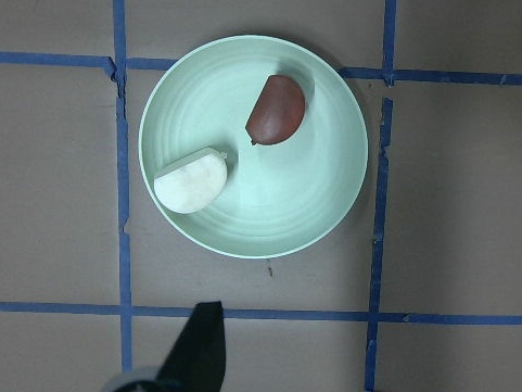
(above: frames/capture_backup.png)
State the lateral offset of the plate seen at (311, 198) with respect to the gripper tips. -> 36 millimeters left.
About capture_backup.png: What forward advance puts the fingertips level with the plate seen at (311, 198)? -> 309 millimeters.
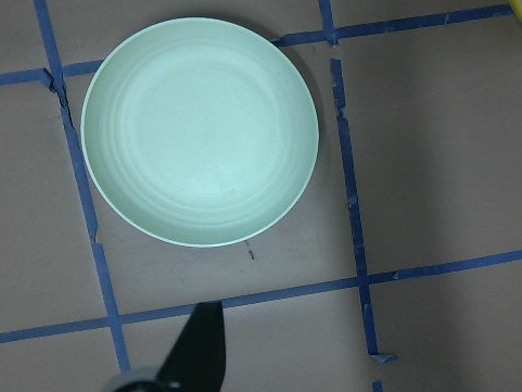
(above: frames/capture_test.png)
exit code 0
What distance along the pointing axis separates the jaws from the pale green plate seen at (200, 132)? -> 299 millimeters.
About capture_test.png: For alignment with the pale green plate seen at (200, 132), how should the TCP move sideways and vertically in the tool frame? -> 137 millimeters left; 24 millimeters up.
